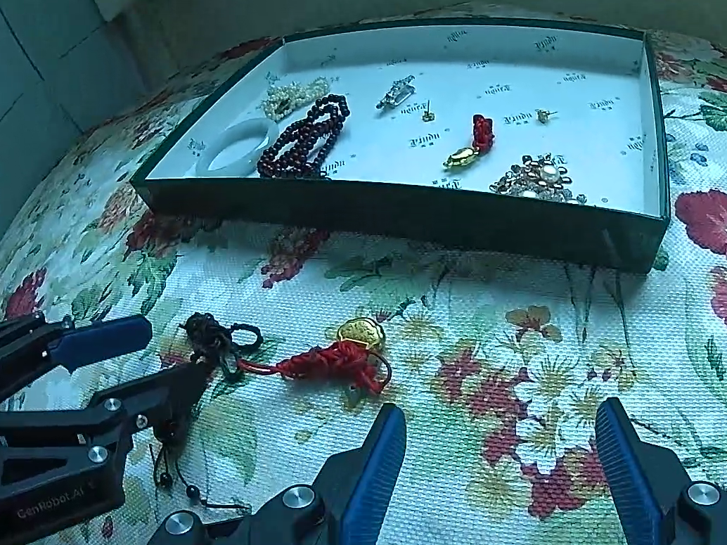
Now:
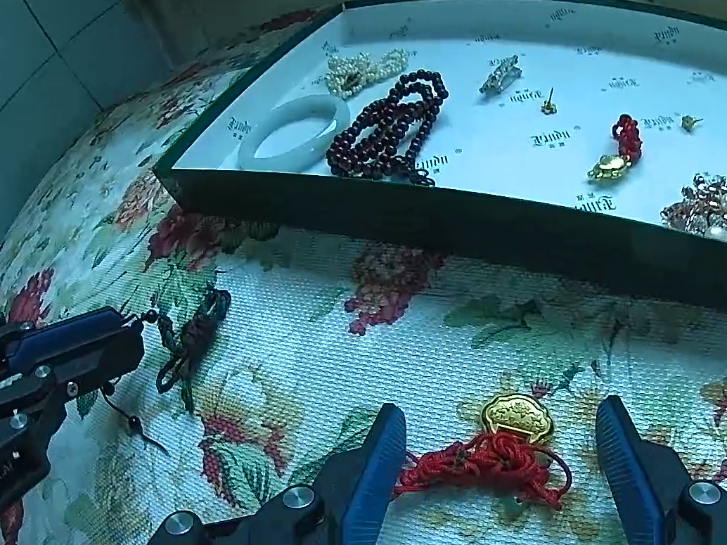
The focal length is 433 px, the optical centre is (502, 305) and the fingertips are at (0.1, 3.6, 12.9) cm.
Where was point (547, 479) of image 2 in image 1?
[374, 374]
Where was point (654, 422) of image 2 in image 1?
[462, 337]
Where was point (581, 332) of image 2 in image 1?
[417, 276]
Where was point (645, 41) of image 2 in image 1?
[526, 51]
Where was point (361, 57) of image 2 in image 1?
[292, 85]
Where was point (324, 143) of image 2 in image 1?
[257, 156]
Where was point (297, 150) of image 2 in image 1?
[238, 162]
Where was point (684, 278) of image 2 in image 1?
[507, 233]
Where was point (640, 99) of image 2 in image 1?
[508, 101]
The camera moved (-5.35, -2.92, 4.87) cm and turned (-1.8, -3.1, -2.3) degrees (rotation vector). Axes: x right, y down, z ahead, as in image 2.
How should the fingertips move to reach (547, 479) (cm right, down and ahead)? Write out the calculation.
Same point in image 1: (374, 374)
Lens distortion: small
With the camera's turn undone = (374, 374) rotated by (1.8, 3.1, 2.3) degrees = (397, 355)
Parallax in x = 397 − 547 = -150 px
Pixels from centre = 397 − 502 = -105 px
Depth = (focal length × move right − pixels from centre × move ahead) ÷ parallax = (433 × (-5.35) − (-105) × 4.87) ÷ (-150) = (-2316.55 − (-511.35)) ÷ (-150) = -1805.2 ÷ (-150) = 12.0 cm
Right of the camera ≈ 1.4 cm
Down from the camera ≈ 5.2 cm
Offset = (right, down, depth) − fingertips = (1.4, 5.2, 12.0) − (0.1, 3.6, 12.9) = (1.3, 1.6, -0.9) cm
Between the fingers? maybe
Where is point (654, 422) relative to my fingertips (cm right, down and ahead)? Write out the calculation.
Same point in image 1: (462, 337)
Lens distortion: small
With the camera's turn undone = (462, 337) rotated by (1.8, 3.1, 2.3) degrees = (485, 322)
Parallax in x = 485 − 654 = -169 px
Pixels from centre = 485 − 502 = -17 px
Depth = (focal length × move right − pixels from centre × move ahead) ÷ parallax = (433 × (-5.35) − (-17) × 4.87) ÷ (-169) = (-2316.55 − (-82.79)) ÷ (-169) = -2233.76 ÷ (-169) = 13.2 cm
Right of the camera ≈ 5.0 cm
Down from the camera ≈ 3.9 cm
Offset = (right, down, depth) − fingertips = (5.0, 3.9, 13.2) − (0.1, 3.6, 12.9) = (4.9, 0.3, 0.3) cm
Between the fingers? maybe
